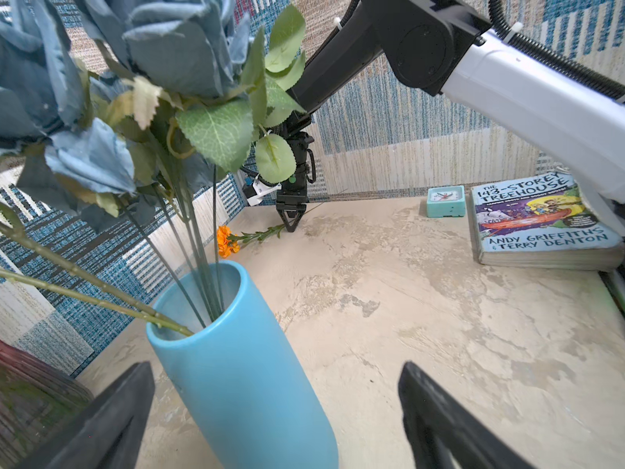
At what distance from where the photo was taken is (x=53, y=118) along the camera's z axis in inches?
3.79

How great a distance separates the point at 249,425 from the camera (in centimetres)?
16.4

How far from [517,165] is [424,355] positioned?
0.457 meters

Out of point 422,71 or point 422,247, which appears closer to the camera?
point 422,71

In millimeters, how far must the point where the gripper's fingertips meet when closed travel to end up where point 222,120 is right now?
98

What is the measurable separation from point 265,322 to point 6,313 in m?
0.510

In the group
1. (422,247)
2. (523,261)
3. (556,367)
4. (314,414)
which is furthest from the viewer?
(422,247)

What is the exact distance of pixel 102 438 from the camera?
6.1cm

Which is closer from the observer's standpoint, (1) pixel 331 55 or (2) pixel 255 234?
(1) pixel 331 55

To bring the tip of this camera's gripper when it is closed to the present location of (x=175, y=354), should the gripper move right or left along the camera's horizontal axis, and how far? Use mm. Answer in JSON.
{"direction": "left", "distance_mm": 58}

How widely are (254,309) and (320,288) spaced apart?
30.7cm

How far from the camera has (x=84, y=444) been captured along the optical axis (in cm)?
5.5

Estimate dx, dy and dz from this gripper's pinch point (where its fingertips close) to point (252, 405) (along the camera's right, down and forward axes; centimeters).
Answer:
(-2.3, 5.0, 6.7)

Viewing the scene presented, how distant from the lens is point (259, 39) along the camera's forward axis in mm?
107

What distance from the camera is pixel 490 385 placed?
0.299 metres

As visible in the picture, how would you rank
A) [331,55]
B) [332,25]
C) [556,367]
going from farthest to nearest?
1. [332,25]
2. [331,55]
3. [556,367]

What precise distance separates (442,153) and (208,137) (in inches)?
24.43

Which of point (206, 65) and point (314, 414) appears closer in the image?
point (206, 65)

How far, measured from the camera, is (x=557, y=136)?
0.928 ft

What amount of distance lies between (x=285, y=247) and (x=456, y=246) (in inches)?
12.53

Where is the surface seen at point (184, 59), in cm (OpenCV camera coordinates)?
(-4.9, -6.3, 9.3)

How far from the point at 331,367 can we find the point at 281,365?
0.605ft

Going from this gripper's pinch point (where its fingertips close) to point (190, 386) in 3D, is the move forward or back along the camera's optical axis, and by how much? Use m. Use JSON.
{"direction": "forward", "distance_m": 0.049}

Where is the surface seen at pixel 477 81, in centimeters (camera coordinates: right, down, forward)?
(16.5, -14.6, 29.2)

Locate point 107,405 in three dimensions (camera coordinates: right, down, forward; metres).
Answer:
(-0.055, 0.043, 0.065)

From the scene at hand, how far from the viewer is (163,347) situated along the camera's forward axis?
0.133m

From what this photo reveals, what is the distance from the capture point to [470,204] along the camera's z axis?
1.783ft
